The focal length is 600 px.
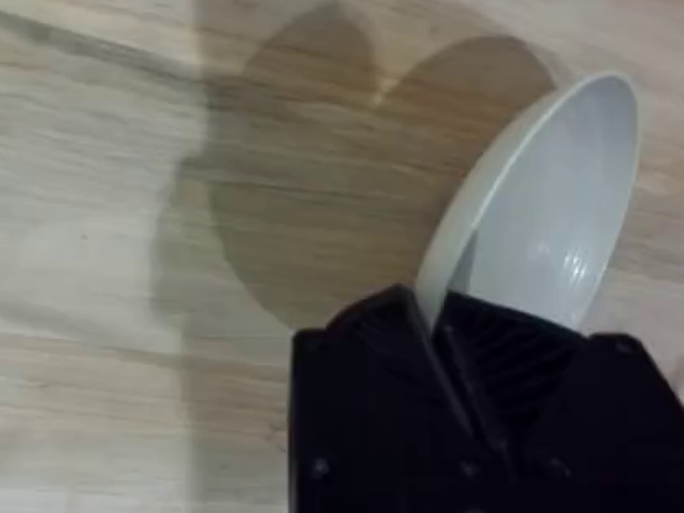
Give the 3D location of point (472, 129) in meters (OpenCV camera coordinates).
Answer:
(0.063, -0.062, 0.302)

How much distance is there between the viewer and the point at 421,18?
10.88 inches

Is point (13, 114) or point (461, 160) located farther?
point (461, 160)

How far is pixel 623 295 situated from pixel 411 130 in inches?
6.82

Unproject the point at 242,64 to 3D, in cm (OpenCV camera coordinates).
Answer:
(-4.3, -8.3, 25.8)

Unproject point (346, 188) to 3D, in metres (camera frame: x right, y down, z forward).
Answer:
(0.002, -0.033, 0.292)

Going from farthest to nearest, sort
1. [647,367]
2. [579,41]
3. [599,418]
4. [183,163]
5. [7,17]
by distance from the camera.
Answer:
[579,41] > [183,163] > [7,17] > [647,367] > [599,418]

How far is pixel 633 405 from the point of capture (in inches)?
5.90

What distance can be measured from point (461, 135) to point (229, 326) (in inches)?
5.83

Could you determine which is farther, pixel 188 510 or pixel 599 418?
pixel 188 510

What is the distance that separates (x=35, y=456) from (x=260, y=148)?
19.4cm

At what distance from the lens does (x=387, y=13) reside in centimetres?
27.1

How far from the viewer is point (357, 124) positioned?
283 mm

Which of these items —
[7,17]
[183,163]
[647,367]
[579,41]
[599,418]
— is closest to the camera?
[599,418]

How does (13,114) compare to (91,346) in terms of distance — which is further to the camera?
(91,346)

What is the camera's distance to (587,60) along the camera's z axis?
30.9 centimetres

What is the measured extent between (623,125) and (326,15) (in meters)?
0.128

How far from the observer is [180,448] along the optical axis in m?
0.315

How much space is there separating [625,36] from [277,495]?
30.6 cm

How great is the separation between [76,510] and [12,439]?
5.7cm

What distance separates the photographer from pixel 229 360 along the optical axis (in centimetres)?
30.5

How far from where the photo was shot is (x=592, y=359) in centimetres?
16.9

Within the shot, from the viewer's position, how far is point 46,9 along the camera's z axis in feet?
0.747
